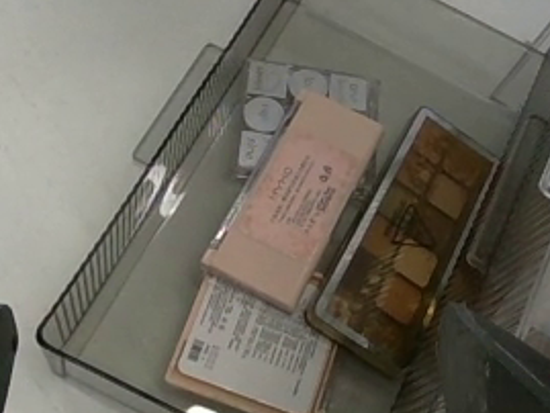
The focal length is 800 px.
**In this picture, how far from the camera is the spot at pixel (74, 168)?**
14.9 inches.

**In this picture, how far from the camera is the spot at pixel (454, 291)?**
12.5 inches.

**In this picture, how far from the camera is the spot at pixel (227, 295)?**
13.7 inches.

